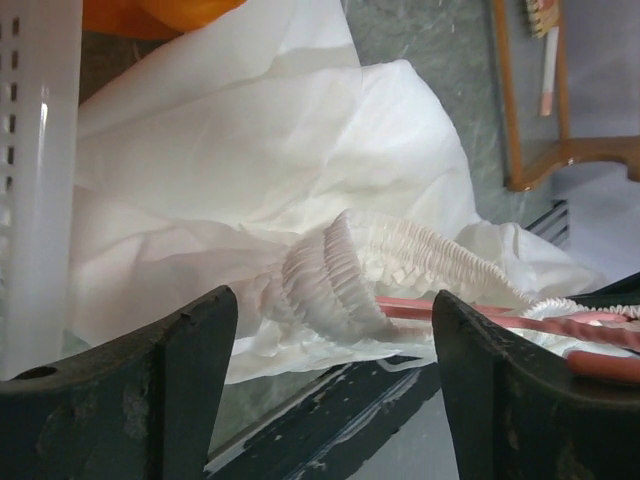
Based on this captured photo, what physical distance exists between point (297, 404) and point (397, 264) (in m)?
0.218

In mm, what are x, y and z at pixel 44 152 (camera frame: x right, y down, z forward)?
(-88, -28, 144)

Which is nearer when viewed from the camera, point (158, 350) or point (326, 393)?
point (158, 350)

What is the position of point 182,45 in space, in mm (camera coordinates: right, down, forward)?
(-67, -95, 215)

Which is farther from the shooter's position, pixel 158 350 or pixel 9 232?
pixel 9 232

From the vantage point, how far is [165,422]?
9.5 centimetres

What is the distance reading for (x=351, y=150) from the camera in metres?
0.298

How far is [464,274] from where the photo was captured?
0.684 feet

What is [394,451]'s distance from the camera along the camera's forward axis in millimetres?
464

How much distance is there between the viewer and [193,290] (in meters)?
0.203

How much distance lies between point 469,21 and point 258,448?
0.479 m

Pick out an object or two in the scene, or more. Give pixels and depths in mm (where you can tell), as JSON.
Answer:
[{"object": "pink hanger", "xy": [628, 335]}, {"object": "bunched waistband", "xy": [328, 280], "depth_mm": 149}]

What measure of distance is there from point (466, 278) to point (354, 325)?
8.6cm

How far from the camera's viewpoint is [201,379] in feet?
0.381

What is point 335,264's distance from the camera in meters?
0.151

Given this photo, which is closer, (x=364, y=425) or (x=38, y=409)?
(x=38, y=409)

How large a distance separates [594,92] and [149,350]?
748 millimetres

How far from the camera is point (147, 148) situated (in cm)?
22.7
